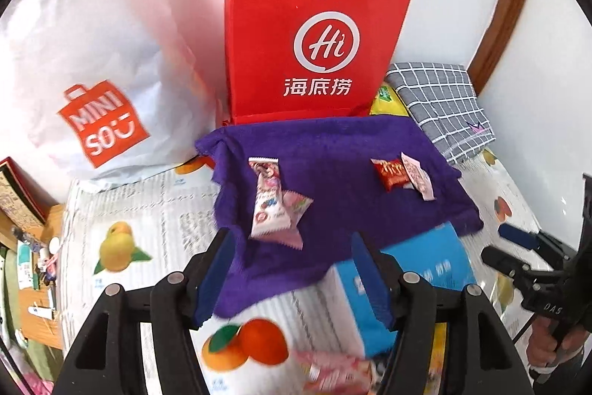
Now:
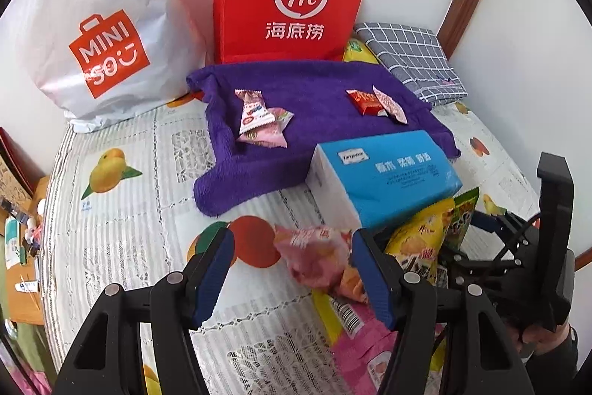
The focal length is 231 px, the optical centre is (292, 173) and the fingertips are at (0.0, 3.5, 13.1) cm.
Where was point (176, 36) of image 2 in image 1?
[175, 103]
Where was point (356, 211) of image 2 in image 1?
[362, 343]
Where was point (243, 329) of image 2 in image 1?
out of view
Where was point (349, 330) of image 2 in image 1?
out of view
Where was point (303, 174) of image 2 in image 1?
[317, 277]
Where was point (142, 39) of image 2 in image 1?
[137, 110]
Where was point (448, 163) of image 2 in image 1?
[468, 265]
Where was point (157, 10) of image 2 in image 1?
[149, 78]
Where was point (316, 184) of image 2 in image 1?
[328, 294]
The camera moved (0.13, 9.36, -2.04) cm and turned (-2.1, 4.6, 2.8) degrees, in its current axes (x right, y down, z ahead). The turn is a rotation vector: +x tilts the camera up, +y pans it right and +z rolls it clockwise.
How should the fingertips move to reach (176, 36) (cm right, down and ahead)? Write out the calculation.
Same point in image 1: (175, 103)
Lens distortion: too large to triangulate
Depth by eye ≈ 22.1 cm
Right of the camera ≈ -14.4 cm
Down from the camera ≈ -16.9 cm
Offset = (right, down, depth) − fingertips = (-14.4, -16.9, 22.1) − (0.0, 3.5, 13.1) = (-14.4, -20.4, 9.0) cm
Between the fingers? no
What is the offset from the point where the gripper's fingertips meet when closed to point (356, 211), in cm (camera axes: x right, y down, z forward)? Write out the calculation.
Same point in image 1: (362, 343)
Lens distortion: too large to triangulate
Depth by eye ≈ 16.5 cm
Right of the camera ≈ 4.7 cm
Down from the camera ≈ 2.9 cm
Offset = (right, down, depth) − fingertips = (4.7, 2.9, 16.5) − (0.0, 3.5, 13.1) = (4.7, -0.6, 3.4) cm
Between the fingers? no
